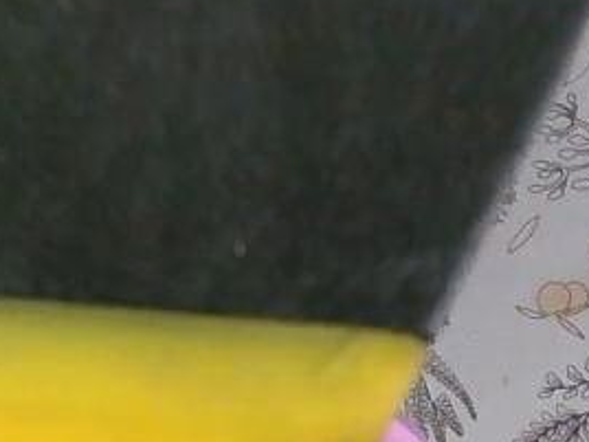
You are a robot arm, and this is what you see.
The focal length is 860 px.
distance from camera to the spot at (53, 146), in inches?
1.5 in.
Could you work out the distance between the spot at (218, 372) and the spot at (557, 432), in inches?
7.9 in.
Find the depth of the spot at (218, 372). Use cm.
3.7 cm.
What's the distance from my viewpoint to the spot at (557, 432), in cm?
22.0 cm.
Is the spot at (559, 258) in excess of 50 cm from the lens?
No.
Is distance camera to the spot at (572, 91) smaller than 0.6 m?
Yes.
